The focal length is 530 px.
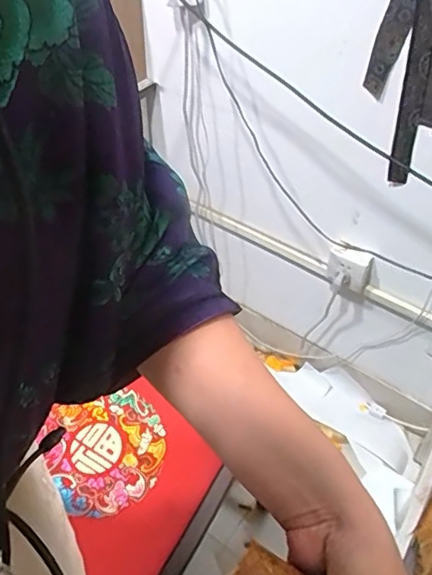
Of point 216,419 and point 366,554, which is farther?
point 216,419

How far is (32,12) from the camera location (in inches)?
7.92

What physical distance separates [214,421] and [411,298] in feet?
3.04

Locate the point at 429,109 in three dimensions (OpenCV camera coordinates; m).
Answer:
(0.372, -0.310, 0.921)

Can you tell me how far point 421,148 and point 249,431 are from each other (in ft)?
2.60

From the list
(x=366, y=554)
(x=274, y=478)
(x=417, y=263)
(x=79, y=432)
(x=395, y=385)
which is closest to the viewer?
(x=366, y=554)

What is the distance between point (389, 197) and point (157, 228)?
0.83 metres

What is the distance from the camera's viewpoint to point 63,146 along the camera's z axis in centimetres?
24.1

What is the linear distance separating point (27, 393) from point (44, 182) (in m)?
0.13

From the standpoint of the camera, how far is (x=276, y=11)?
0.99m

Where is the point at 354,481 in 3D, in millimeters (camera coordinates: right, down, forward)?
(85, 119, 343)

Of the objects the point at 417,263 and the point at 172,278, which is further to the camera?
the point at 417,263

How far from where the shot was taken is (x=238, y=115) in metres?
1.18

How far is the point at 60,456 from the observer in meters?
0.90

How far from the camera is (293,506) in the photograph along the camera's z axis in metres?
0.34

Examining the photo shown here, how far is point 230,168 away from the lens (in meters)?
1.29

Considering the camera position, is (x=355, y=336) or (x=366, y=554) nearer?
(x=366, y=554)

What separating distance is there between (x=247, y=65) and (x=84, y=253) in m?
0.90

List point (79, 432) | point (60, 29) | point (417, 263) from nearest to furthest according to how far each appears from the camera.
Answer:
1. point (60, 29)
2. point (79, 432)
3. point (417, 263)

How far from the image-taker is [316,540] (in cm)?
33.2

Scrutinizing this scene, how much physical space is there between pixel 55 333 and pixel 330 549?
0.20 metres

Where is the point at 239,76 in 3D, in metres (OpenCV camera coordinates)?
(0.050, -0.451, 1.109)

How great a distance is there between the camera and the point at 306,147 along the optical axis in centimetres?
112.9
